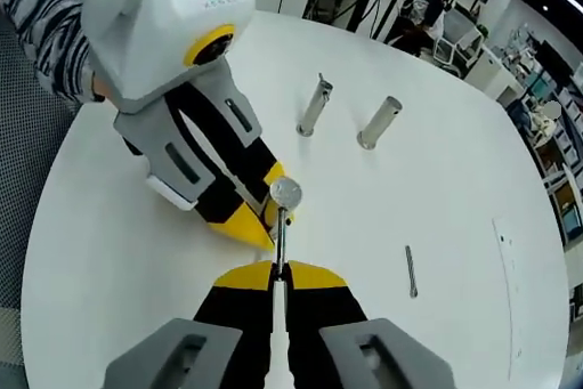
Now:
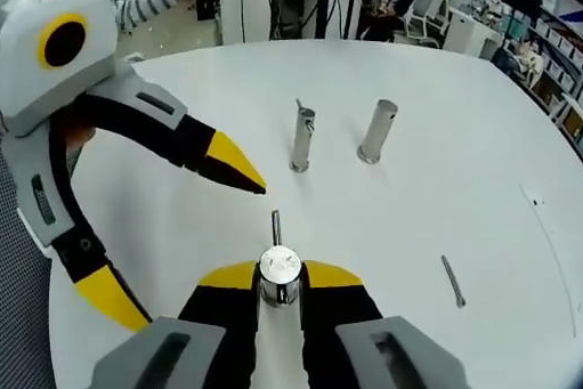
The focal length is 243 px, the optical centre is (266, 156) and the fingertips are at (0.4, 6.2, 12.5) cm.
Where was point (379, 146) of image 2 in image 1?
[377, 136]
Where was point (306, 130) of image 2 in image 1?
[321, 99]
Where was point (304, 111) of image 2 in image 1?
[324, 83]
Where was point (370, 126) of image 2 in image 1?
[374, 116]
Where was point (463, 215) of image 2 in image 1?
[434, 220]
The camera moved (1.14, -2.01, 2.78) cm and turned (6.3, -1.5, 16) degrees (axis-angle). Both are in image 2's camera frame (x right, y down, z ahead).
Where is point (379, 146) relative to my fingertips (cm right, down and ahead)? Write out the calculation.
In image 1: (377, 136)
Lens distortion: too large to triangulate
Estimated depth ≈ 21.8 cm
Right of the camera ≈ 11.0 cm
Down from the camera ≈ -0.9 cm
Offset = (right, down, depth) - fingertips = (11.0, -0.9, 21.8) - (0.4, 6.2, 12.5) = (10.6, -7.1, 9.3) cm
Would the fingertips close on that exact spot? no
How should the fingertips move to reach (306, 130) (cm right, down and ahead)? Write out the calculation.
In image 1: (321, 99)
Lens distortion: too large to triangulate
Estimated depth ≈ 18.7 cm
Right of the camera = (x - centre x) × depth / focal length = (306 - 266) × 18.7 / 243 = 3.1 cm
Down from the camera = (y - centre y) × depth / focal length = (130 - 156) × 18.7 / 243 = -2.0 cm
Offset = (right, down, depth) - fingertips = (3.1, -2.0, 18.7) - (0.4, 6.2, 12.5) = (2.7, -8.2, 6.2) cm
Would the fingertips close on that exact spot? no
